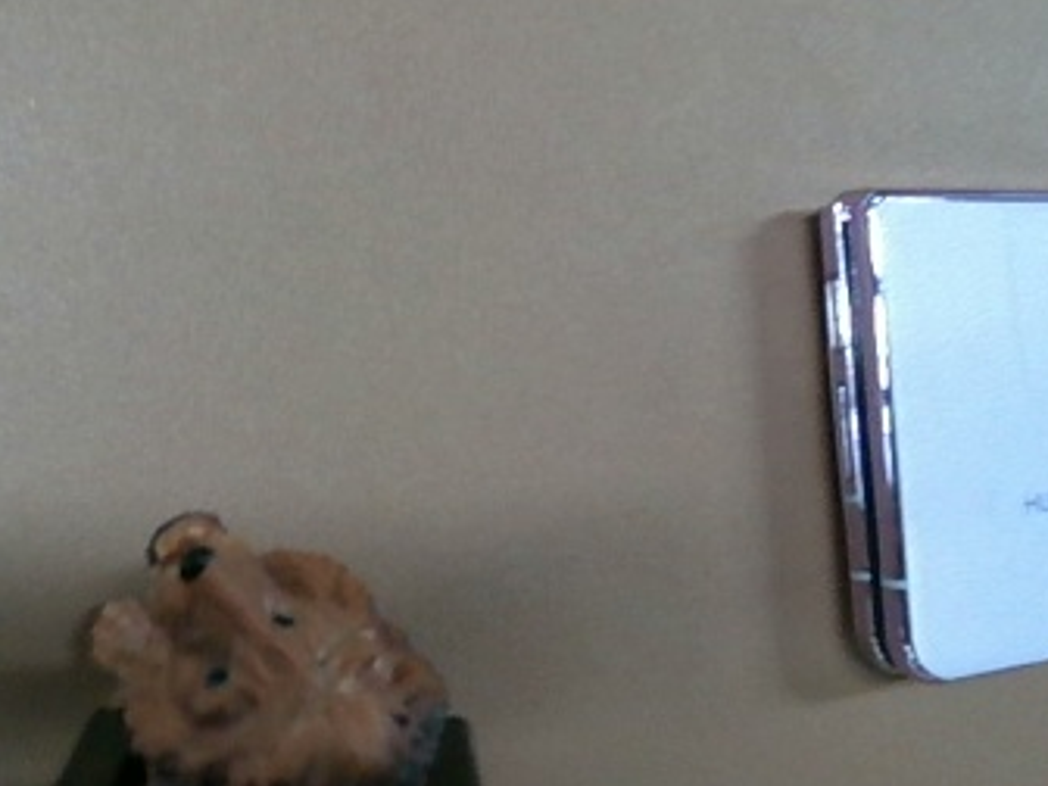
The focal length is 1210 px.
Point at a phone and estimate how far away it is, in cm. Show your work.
Location: (1005, 360)
Edges: (987, 192), (1031, 661)
Apparent size = √((1031 - 987)² + (661 - 192)²) = 471 px
Physical size ≈ 8.5 cm
Depth = focal length · physical size / apparent size = 1210 · 8.5 / 471 = 21.8 cm
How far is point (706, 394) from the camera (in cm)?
20.9
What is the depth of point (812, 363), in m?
0.217
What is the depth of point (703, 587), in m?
0.206
